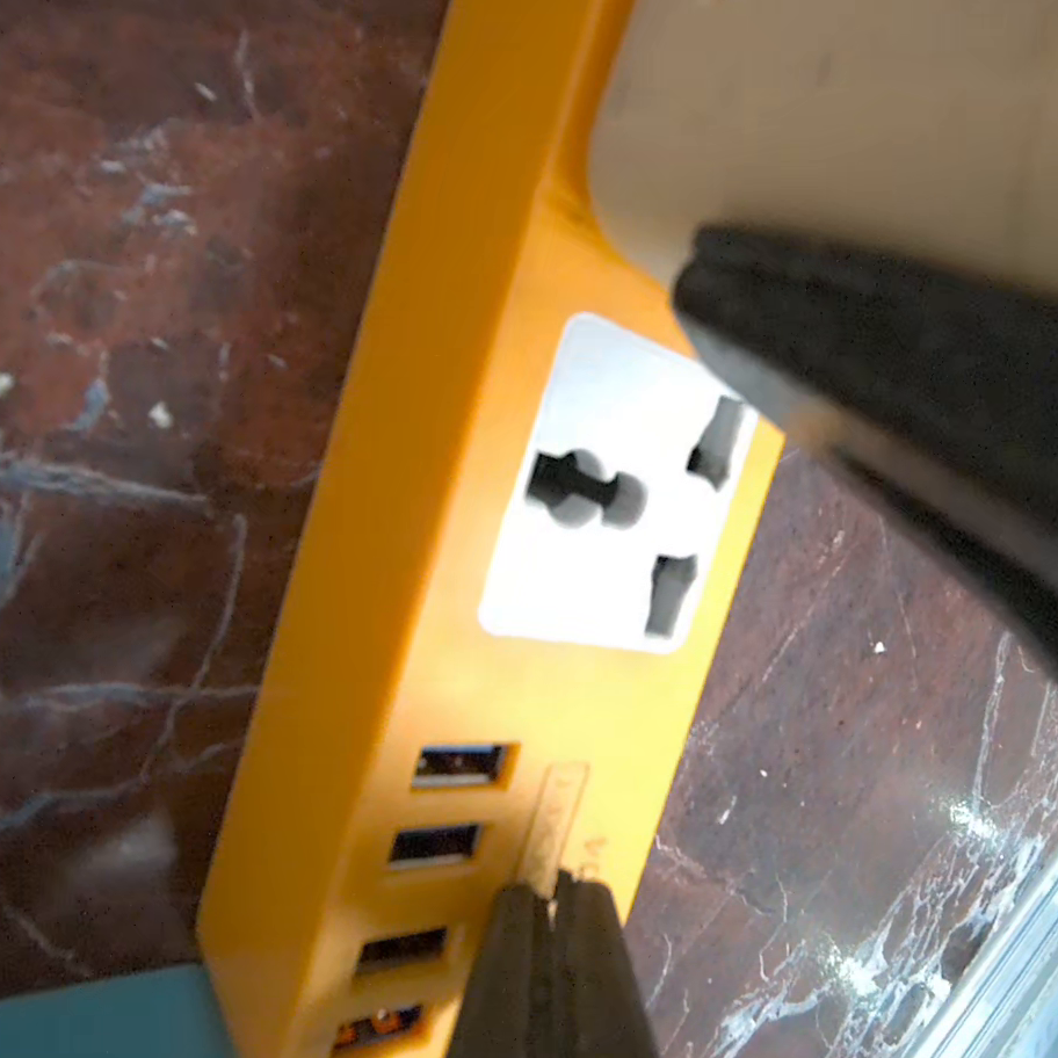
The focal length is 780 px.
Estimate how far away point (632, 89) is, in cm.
6.7
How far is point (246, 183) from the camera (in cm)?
8.7
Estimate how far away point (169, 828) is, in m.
0.101
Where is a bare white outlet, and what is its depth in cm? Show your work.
Location: (623, 494)
Opposite edges: (575, 643), (669, 351)
Span in pixels = √((669 - 575)² + (643 - 351)²) = 307 px
Real span ≈ 3.2 cm
Distance = focal length · real span / span in pixels = 780 · 3.2 / 307 = 8.1 cm
